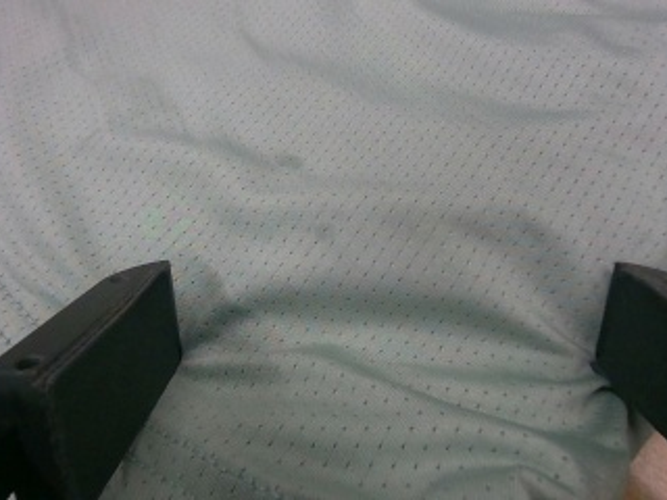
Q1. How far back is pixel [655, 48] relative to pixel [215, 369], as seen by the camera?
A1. Pixel [655, 48] sits 2.1cm further back.

